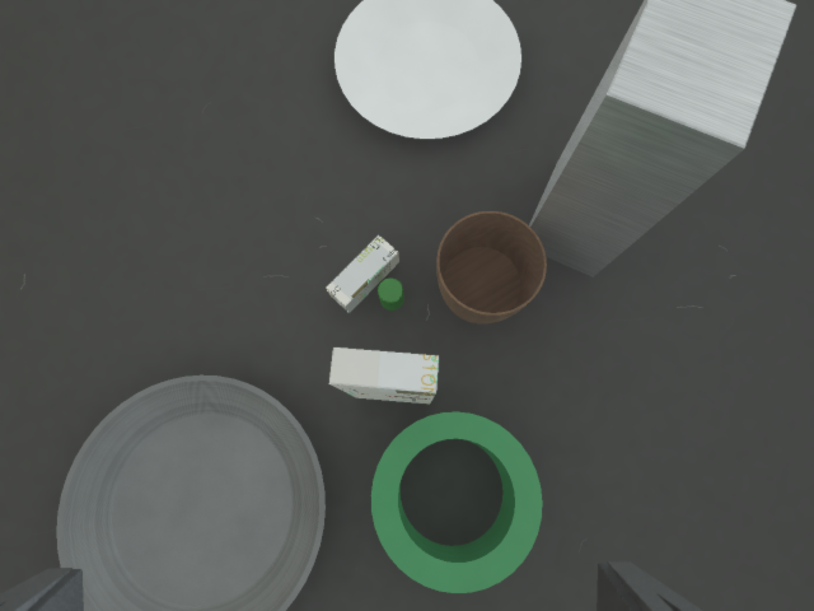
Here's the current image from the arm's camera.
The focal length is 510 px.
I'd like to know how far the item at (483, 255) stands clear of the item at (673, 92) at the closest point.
0.9 centimeters

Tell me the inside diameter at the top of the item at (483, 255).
7.3 centimeters

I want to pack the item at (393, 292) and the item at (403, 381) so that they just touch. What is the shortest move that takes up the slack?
5.2 centimeters

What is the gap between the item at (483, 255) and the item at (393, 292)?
2.7 centimeters

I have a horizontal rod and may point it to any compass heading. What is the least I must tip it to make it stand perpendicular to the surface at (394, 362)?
90°

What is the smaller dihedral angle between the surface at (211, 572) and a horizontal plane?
0°

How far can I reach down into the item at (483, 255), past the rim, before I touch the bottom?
5.6 centimeters

